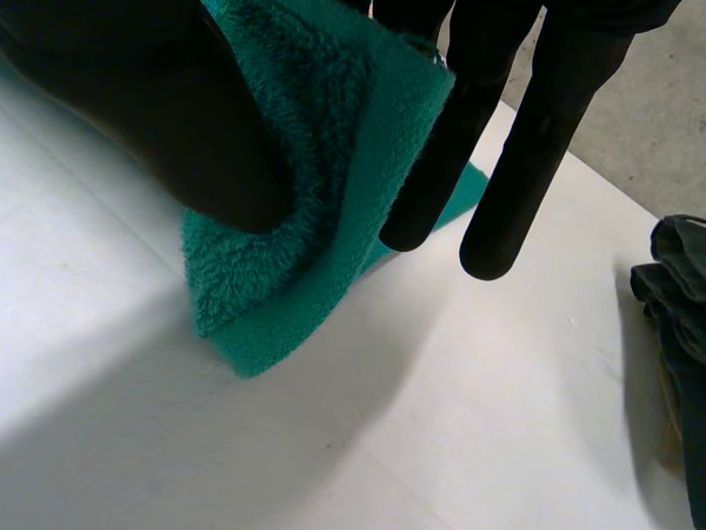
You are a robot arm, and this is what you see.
am i right that pixel x=453, y=487 is further from camera than pixel x=598, y=217 Answer: No.
depth check: pixel x=471, y=382 beyond pixel x=39, y=159? Answer: Yes.
Depth reading at pixel x=383, y=291? Answer: 22 cm.
Which is the more faraway one, pixel x=579, y=157 or pixel x=352, y=413? Answer: Pixel x=579, y=157.
Give me the direct distance from pixel x=383, y=291 to pixel x=471, y=382. Answer: 6 cm.
In three-dimensional space, how far apart are pixel x=352, y=413 and pixel x=453, y=487? Answer: 5 cm.
